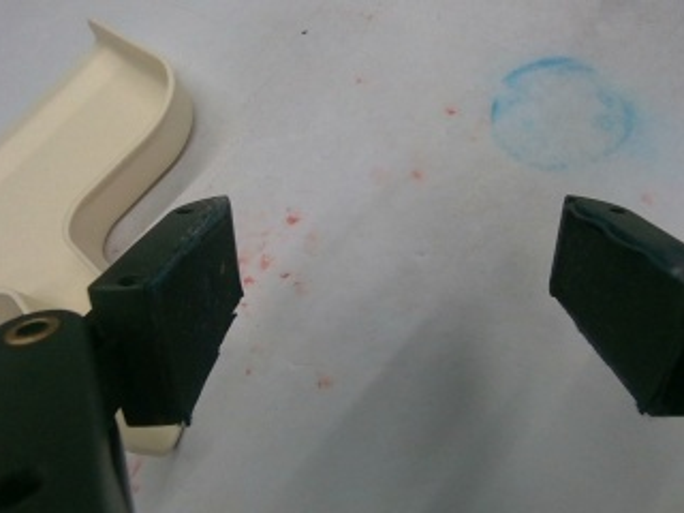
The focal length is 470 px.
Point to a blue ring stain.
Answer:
(561, 114)

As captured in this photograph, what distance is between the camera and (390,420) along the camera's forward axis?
12.6cm

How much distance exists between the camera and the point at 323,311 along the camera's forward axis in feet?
0.477

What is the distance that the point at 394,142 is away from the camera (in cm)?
16.7

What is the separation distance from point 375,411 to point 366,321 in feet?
0.086

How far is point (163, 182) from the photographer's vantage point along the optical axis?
189mm

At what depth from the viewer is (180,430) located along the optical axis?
14.1 centimetres

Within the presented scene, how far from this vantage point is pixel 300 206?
0.166m

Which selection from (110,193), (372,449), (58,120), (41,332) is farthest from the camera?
(58,120)

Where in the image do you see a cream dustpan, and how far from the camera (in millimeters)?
[37,225], 199 millimeters

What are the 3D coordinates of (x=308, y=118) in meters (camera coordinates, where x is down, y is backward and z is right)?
(-0.054, -0.184, -0.013)

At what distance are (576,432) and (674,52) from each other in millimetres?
132

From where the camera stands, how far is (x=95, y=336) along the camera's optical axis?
0.248 feet

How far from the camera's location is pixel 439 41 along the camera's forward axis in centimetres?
18.2

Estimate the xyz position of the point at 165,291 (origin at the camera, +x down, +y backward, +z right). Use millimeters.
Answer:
(6, -77, -28)

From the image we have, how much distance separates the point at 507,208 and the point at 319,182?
66 mm

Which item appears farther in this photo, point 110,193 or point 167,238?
point 110,193

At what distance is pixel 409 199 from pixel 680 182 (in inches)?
3.21

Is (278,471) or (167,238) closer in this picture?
(167,238)
